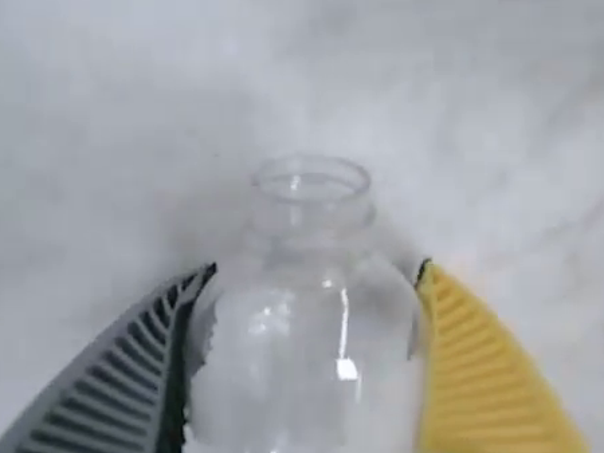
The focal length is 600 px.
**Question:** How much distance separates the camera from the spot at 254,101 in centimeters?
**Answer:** 11.6 cm

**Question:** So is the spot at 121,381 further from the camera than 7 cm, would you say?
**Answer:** yep

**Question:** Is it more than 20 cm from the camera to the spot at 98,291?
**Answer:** nope

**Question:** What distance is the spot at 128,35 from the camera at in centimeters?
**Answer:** 11.0 cm

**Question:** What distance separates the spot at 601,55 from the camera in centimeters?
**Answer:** 11.6 cm

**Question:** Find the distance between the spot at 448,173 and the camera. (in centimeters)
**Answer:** 12.2 cm

